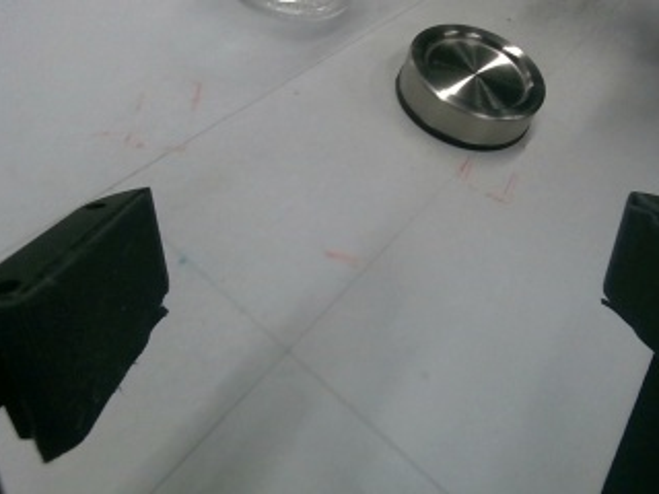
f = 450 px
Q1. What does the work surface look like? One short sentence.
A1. It's a flat, whitish surface with thin straight lines and a few coloured marks on it.

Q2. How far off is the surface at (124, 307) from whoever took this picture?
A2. 7.2 cm

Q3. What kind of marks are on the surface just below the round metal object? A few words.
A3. short red or orange pen marks

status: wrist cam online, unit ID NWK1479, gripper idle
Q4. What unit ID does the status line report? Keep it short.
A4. NWK1479

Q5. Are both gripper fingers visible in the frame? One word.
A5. Yes

